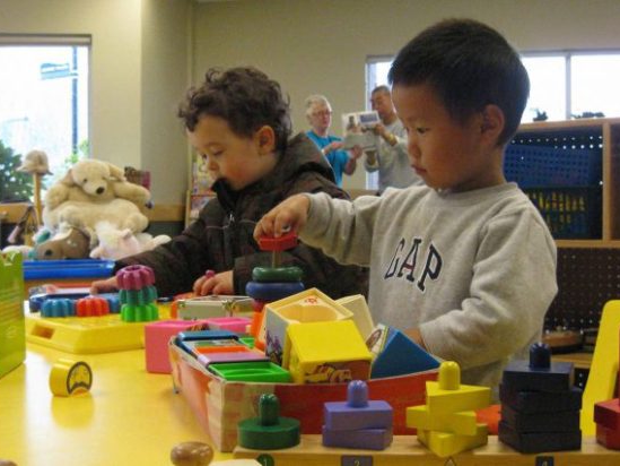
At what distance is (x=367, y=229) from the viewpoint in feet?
3.90

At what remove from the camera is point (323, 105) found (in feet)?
15.0

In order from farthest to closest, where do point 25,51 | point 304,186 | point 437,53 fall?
point 25,51 → point 304,186 → point 437,53

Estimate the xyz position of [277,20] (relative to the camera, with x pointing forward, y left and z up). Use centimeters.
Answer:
(587, 23, 150)

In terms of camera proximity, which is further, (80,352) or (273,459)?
(80,352)

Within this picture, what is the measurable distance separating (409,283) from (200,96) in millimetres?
715

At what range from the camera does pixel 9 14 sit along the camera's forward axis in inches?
204

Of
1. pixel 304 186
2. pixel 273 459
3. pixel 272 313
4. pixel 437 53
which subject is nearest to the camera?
pixel 273 459

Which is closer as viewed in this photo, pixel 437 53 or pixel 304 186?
pixel 437 53

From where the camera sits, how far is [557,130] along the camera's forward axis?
9.23 feet

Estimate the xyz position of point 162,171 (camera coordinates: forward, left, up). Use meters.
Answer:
(5.49, 0.99, 0.41)

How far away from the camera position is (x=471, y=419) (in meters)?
0.50

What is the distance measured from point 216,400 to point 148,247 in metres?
2.94

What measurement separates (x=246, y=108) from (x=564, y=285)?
1.73 metres

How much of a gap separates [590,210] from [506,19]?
3.26m

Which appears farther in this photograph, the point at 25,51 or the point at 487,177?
the point at 25,51

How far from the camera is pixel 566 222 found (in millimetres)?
2770

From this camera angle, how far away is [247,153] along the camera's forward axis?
1593mm

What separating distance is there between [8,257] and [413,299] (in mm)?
482

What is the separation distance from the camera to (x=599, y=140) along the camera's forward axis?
2.82 metres

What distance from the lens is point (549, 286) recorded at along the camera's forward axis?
2.90 feet

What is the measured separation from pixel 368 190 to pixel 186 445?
5.01m

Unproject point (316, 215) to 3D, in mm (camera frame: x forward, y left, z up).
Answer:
(1113, -9, 24)
